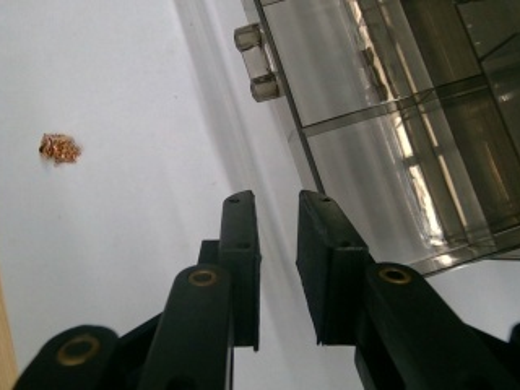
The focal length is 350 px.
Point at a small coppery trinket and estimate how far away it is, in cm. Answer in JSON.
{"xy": [59, 148], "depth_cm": 19.2}
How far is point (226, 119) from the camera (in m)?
0.202
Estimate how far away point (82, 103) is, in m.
0.198
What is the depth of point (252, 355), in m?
0.185
